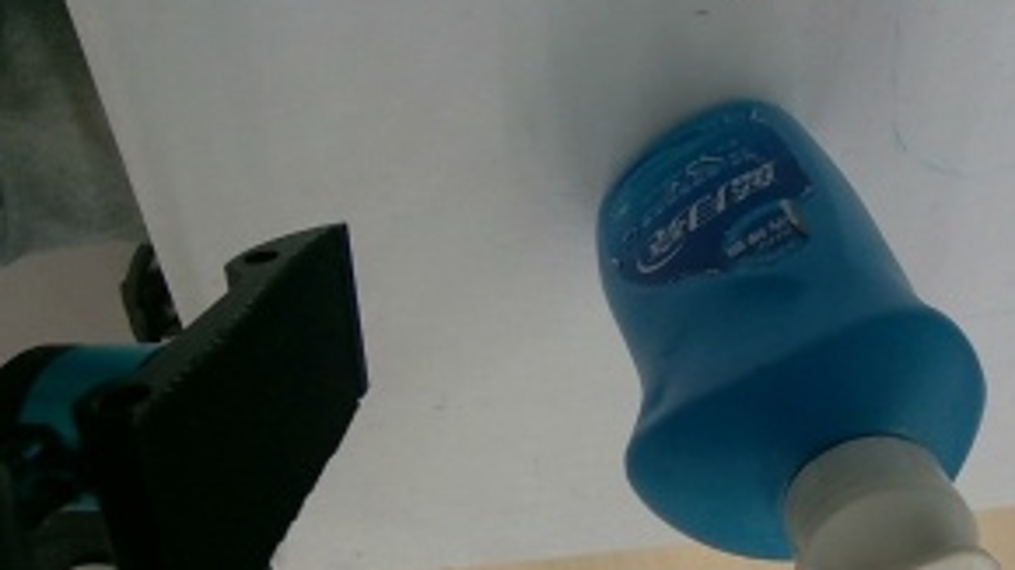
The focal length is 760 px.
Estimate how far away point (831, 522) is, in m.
0.133
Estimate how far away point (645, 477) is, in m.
0.173
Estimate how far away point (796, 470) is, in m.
0.147
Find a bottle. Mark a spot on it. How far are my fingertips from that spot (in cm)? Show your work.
Where the fingertips would meet: at (682, 249), depth ≈ 11.2 cm
Bottle: at (810, 375), depth ≈ 15.3 cm
Forward = object depth - fingertip depth = 15.3 - 11.2 = 4.1 cm
Right of the fingertips ≈ 2.9 cm
Down from the fingertips ≈ 2.8 cm
Total distance = sqrt(forward^2 + right^2 + down^2) = sqrt(4.1^2 + 2.9^2 + 2.8^2) = 5.7 cm
